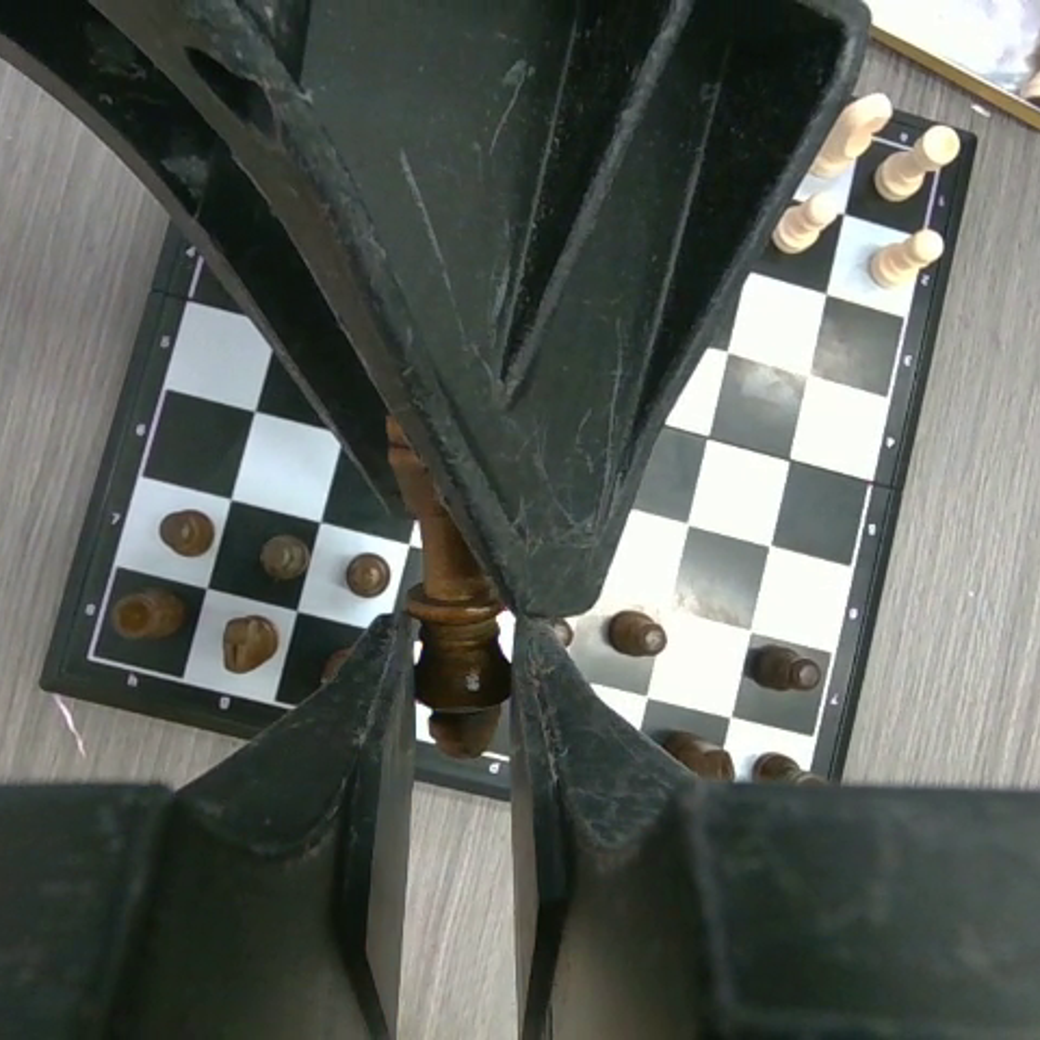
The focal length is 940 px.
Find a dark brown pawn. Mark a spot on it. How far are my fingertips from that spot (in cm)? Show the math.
Where the fingertips would meet: pixel (452, 639), depth: about 14.9 cm
Dark brown pawn: pixel (150, 612), depth: about 30.5 cm
Ahead = object depth - fingertip depth = 30.5 - 14.9 = 15.6 cm
Right of the fingertips: about -10.1 cm
Down from the fingertips: about 1.1 cm
Total distance = sqrt(ahead^2 + right^2 + down^2) = sqrt(15.6^2 + (-10.1)^2 + 1.1^2) = 18.6 cm
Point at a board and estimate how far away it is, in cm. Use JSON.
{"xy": [750, 562], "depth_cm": 33.9}
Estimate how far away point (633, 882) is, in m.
0.045
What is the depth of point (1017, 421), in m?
0.368
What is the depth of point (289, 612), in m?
0.323
